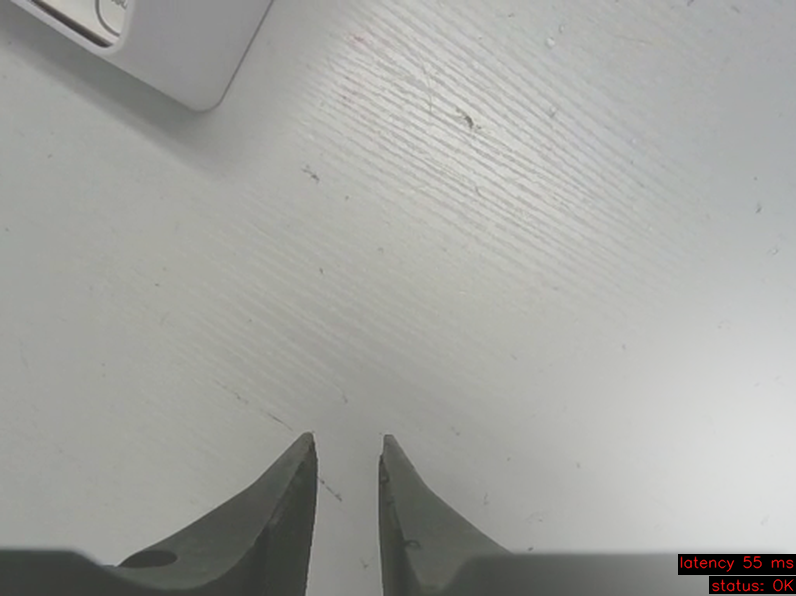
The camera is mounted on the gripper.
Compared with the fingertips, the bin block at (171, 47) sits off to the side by 6 centimeters left.
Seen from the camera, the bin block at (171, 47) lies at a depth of 18 centimeters.
